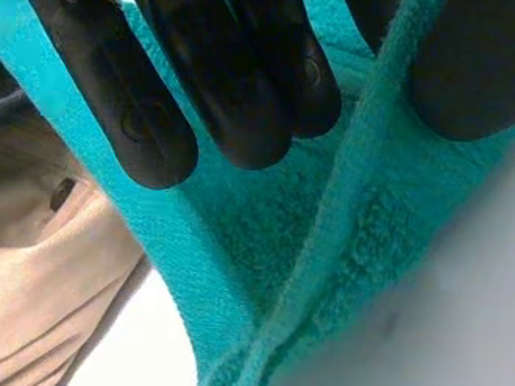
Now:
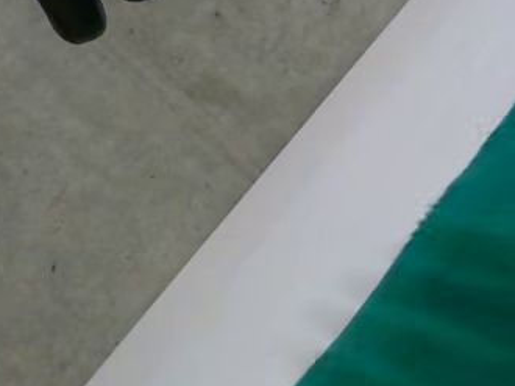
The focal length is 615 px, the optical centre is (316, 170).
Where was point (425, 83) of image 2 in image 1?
out of view
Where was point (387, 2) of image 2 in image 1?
out of view
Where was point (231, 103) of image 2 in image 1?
out of view
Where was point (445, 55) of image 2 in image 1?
out of view
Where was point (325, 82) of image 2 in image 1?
out of view
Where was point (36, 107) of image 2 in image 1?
out of view
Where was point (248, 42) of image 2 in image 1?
out of view
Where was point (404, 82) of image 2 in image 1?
out of view
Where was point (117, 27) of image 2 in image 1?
out of view
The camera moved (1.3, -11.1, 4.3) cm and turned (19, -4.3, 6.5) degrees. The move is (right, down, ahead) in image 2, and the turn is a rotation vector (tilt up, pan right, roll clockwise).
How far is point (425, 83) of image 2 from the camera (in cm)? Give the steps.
Match in image 1: out of view, so can't triangulate
Depth by eye ≈ 47.5 cm
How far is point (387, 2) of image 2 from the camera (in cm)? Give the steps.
Match in image 1: out of view, so can't triangulate
Depth by eye ≈ 75.2 cm
